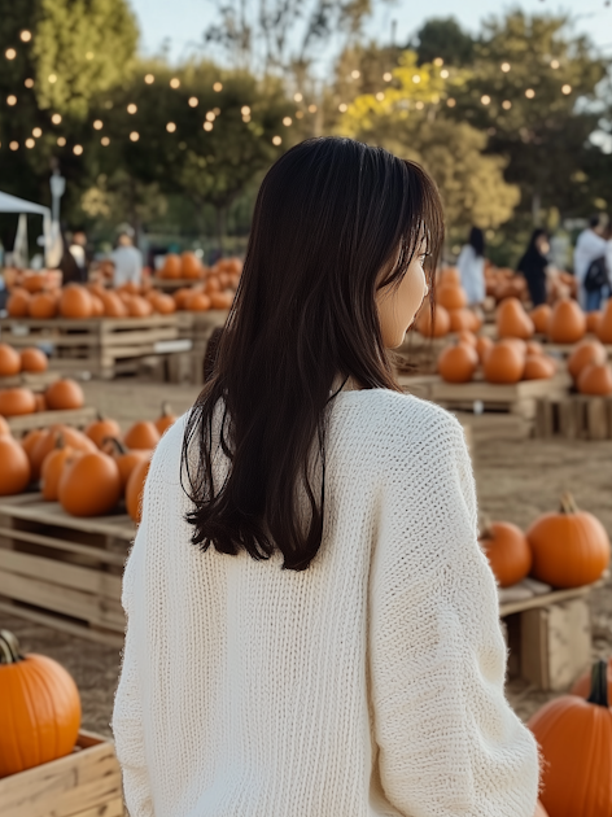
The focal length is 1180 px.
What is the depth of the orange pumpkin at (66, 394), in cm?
752.0
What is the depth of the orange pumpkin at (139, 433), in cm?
562.5
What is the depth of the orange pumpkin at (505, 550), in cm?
413.3
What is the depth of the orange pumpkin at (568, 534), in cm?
420.7
